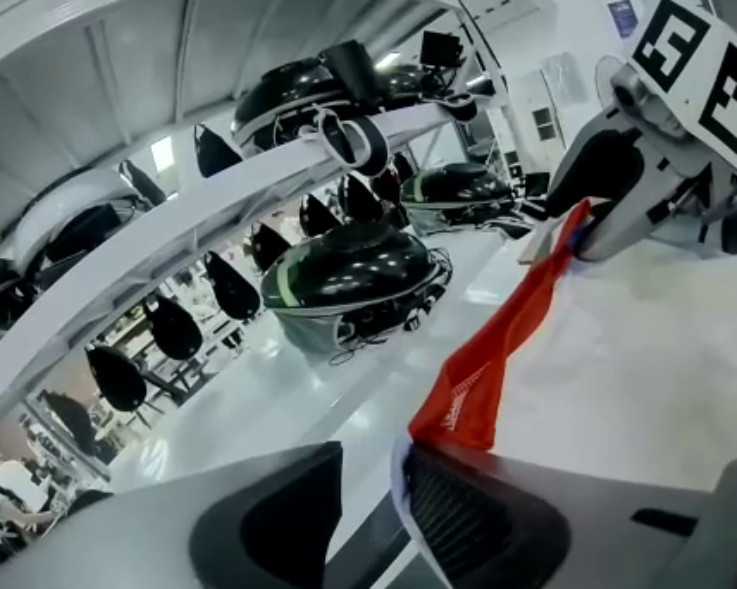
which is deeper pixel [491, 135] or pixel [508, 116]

pixel [491, 135]

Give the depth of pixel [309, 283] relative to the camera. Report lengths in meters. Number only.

0.563

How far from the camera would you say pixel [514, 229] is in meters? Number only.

0.802

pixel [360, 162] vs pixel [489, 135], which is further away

pixel [489, 135]

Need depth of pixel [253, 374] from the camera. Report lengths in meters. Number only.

0.717

